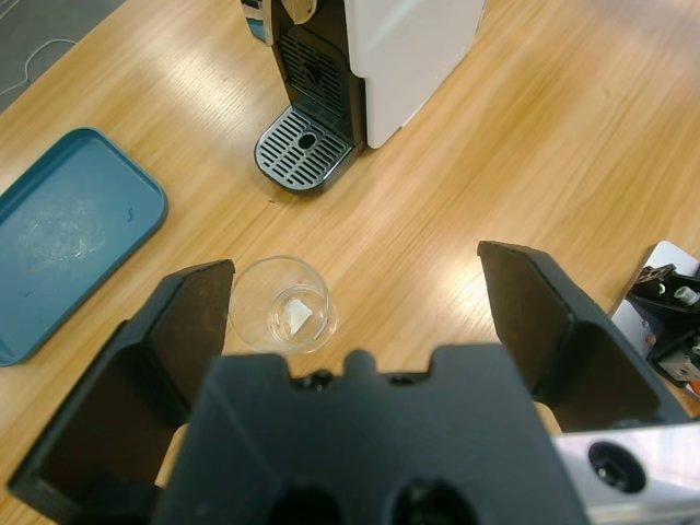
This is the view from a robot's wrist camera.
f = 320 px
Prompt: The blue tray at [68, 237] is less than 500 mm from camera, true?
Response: yep

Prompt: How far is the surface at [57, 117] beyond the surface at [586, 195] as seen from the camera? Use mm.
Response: 57 mm

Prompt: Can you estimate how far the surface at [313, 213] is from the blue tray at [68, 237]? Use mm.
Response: 263 mm

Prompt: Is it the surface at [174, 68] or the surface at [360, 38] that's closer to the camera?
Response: the surface at [360, 38]

